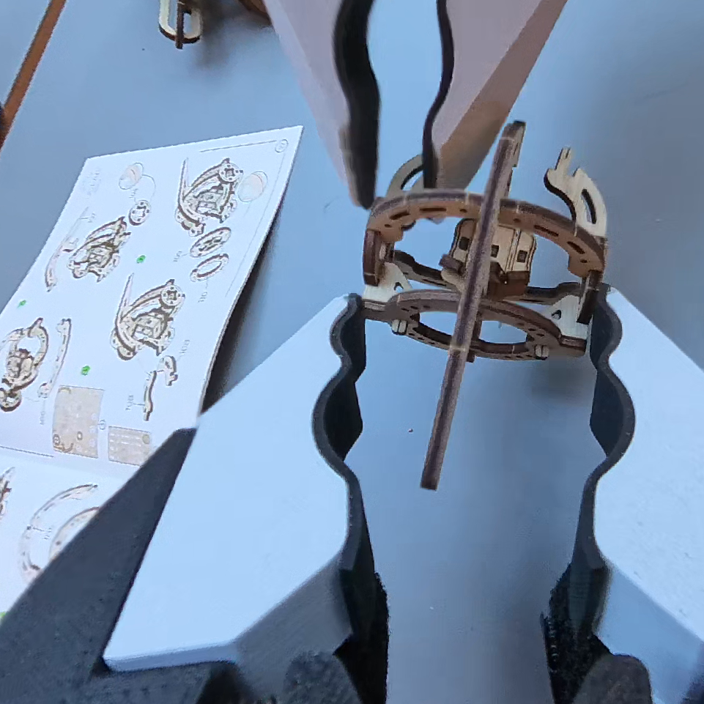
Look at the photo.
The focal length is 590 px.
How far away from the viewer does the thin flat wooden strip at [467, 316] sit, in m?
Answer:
0.11 m from the camera.
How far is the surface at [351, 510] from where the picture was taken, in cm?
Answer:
Roughly 8 cm.
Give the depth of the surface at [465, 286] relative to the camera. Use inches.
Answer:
Somewhere near 4 in.
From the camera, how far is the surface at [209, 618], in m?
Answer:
Roughly 0.07 m.
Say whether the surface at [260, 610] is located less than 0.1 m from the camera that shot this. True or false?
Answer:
True
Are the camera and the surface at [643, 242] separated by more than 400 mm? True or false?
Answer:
False
